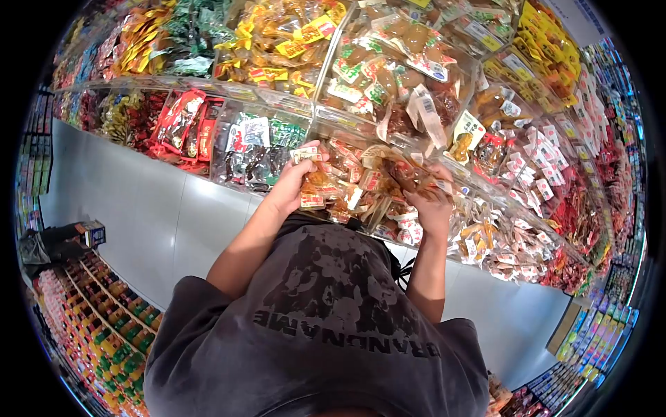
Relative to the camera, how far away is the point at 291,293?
25.4 centimetres

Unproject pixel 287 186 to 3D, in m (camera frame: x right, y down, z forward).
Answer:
(-0.093, -0.042, 0.388)

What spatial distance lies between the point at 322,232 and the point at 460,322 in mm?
334

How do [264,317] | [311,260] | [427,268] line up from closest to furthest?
1. [264,317]
2. [311,260]
3. [427,268]

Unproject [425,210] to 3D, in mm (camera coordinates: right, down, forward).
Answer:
(150, 2, 340)

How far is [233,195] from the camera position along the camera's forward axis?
2236mm

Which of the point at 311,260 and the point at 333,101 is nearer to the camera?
the point at 311,260

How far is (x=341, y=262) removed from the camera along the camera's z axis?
0.351m

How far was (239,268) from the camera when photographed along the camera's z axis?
0.332 metres

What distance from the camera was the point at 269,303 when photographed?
0.224m

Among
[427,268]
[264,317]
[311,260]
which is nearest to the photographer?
[264,317]

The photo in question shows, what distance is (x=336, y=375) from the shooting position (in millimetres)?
156

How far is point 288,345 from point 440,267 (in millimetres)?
319

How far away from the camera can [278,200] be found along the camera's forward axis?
393 mm

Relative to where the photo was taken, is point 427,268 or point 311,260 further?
point 427,268

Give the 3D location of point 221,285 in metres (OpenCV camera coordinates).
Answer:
(-0.207, 0.136, 0.320)

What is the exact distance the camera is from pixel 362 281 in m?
0.306

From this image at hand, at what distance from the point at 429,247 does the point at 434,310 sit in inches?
5.61

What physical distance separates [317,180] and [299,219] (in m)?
0.172

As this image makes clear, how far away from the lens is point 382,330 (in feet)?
0.730

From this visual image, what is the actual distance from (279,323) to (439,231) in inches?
12.09

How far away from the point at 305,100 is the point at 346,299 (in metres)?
0.359
